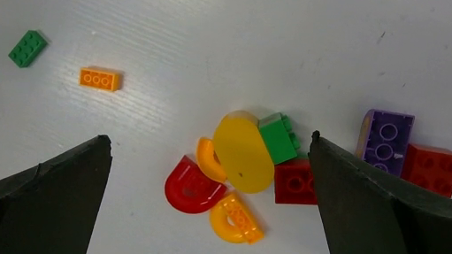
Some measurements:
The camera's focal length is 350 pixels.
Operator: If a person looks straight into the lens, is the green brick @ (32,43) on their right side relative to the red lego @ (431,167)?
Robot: Yes
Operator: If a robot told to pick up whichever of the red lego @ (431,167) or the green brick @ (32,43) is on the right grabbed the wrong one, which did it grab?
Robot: The green brick
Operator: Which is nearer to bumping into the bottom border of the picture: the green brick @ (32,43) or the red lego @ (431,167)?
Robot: The red lego
